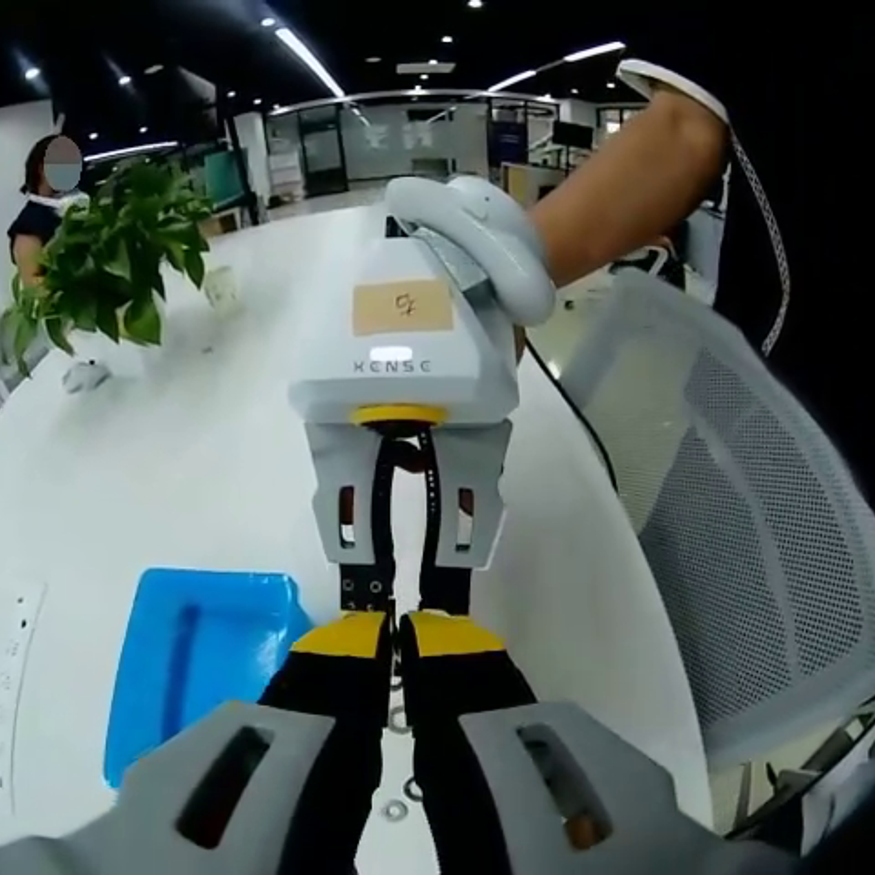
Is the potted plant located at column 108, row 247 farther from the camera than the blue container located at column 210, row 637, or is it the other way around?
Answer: The potted plant.
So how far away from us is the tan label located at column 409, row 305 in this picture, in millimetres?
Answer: 93 mm.
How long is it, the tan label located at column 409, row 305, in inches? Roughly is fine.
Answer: 1 in.
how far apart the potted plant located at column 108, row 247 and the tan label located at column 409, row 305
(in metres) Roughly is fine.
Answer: 0.50 m.
